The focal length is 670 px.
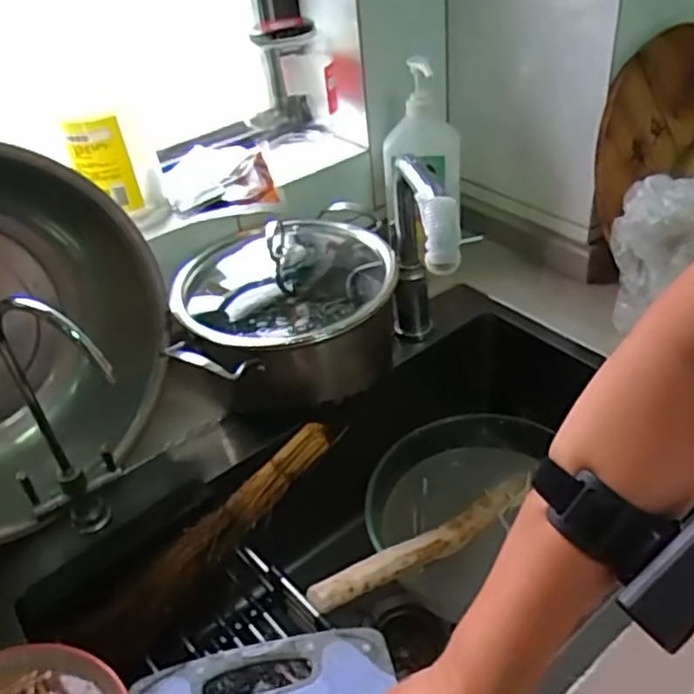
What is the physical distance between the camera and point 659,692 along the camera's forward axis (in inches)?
19.12

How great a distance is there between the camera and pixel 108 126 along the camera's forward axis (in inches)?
27.76

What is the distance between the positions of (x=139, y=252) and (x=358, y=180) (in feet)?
1.111

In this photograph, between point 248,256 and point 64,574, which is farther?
point 248,256

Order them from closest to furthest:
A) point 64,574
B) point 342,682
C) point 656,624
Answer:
point 656,624 < point 342,682 < point 64,574

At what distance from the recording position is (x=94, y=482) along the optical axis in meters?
0.649

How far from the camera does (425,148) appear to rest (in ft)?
2.879

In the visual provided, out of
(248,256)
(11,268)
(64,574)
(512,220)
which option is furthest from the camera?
(512,220)

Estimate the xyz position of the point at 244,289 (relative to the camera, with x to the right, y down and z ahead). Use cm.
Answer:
(-11.6, -6.6, 75.4)

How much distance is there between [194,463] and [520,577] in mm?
453

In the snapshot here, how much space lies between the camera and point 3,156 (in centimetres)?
56.0

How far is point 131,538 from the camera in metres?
0.662

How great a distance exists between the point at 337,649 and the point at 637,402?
31.8 centimetres

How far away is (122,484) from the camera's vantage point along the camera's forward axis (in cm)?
69.6

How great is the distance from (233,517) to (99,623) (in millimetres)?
158

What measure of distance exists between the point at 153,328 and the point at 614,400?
1.723 ft

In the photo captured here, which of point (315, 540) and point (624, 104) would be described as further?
point (315, 540)

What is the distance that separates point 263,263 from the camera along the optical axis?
2.585 ft

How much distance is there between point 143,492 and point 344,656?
0.290 meters

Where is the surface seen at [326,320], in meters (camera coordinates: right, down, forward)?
(-0.025, -0.032, 0.800)

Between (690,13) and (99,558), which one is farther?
(690,13)

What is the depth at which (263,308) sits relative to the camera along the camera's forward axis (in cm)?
75.0

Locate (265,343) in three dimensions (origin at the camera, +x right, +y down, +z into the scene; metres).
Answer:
(-0.080, -0.004, 0.656)
